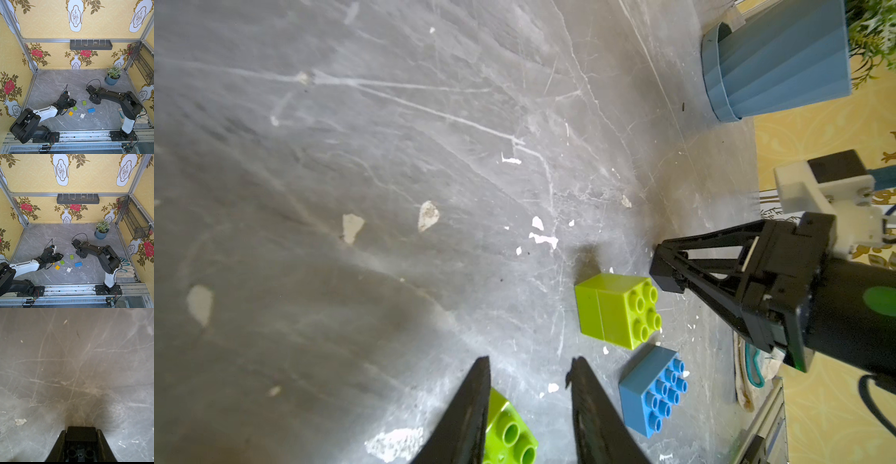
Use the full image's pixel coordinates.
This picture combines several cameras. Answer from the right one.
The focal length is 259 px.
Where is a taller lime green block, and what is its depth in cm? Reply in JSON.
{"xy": [616, 310], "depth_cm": 15.1}
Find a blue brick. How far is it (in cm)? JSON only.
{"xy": [651, 395], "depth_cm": 19.0}
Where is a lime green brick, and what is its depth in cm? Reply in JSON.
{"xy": [510, 432], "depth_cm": 11.7}
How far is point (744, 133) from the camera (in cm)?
48.8
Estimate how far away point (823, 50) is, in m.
0.280
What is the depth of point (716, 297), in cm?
18.6
